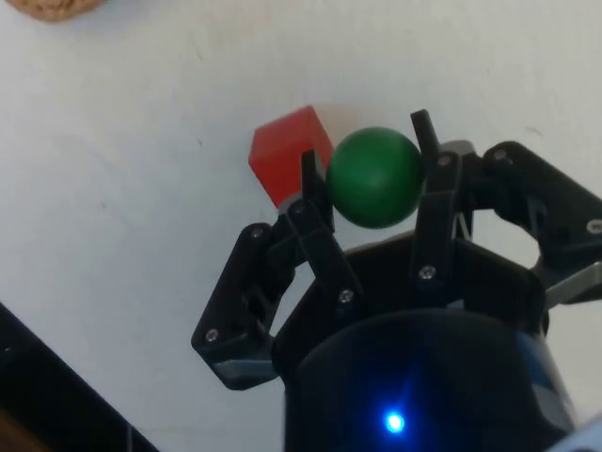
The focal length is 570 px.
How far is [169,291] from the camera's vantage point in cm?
56.8

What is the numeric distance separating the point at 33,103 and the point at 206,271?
0.206 m

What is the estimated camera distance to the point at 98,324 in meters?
0.604

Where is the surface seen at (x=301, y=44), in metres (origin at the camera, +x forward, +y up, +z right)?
(0.403, 0.134, -0.001)

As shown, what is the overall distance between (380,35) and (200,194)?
0.198 metres

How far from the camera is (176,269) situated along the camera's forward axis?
0.548 meters

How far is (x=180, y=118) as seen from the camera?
0.445m

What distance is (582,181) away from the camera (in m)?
0.462

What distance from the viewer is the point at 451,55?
0.402 m

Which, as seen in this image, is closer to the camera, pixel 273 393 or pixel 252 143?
pixel 252 143

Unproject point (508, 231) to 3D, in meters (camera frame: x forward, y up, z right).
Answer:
(0.498, 0.004, 0.178)

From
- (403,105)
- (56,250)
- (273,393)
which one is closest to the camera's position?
(403,105)

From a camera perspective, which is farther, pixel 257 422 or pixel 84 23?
pixel 257 422

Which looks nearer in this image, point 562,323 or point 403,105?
point 403,105

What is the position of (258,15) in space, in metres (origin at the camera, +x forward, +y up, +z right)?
(0.393, 0.151, -0.031)

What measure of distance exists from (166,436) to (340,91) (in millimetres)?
519

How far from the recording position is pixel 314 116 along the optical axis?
0.429m

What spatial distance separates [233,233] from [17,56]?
21.6 cm

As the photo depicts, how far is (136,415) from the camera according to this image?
0.710m

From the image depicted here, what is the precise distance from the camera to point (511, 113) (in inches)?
16.86

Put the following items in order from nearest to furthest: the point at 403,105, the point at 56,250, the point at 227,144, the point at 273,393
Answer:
1. the point at 403,105
2. the point at 227,144
3. the point at 56,250
4. the point at 273,393

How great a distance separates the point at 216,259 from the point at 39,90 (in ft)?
0.666

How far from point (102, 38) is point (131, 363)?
372 mm
